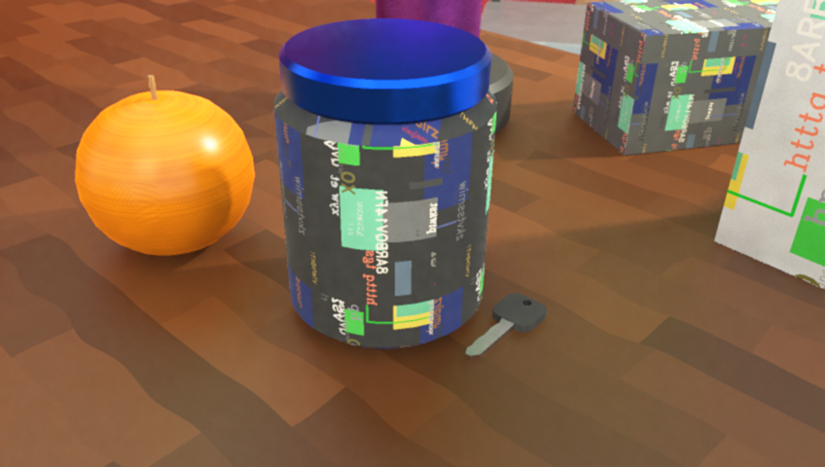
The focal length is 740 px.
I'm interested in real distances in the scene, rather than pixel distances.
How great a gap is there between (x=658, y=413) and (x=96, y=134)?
0.243 metres

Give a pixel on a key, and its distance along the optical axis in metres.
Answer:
(509,319), 0.297 metres

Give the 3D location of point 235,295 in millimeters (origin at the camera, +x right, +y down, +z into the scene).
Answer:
(-75, 26, 314)

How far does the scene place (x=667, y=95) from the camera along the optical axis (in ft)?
1.389

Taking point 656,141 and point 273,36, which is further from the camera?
point 273,36

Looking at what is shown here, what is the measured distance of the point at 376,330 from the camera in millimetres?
273

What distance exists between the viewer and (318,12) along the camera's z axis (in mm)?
700

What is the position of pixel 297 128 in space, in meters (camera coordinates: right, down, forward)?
(-0.038, -0.035, 0.245)

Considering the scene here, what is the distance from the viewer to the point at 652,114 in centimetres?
42.7

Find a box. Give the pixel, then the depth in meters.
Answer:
(670, 71), 0.415 meters

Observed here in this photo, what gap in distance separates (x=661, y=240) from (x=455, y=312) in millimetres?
130

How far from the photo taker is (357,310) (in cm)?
27.0

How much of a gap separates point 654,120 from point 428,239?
230 millimetres

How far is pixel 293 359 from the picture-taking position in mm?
280

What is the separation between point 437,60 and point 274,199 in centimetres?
16.6

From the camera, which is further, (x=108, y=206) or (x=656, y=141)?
(x=656, y=141)

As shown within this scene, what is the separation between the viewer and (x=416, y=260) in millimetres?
259

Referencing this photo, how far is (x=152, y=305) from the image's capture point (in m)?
0.307

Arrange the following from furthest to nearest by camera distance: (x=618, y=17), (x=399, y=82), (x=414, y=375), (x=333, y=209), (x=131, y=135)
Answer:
(x=618, y=17)
(x=131, y=135)
(x=414, y=375)
(x=333, y=209)
(x=399, y=82)
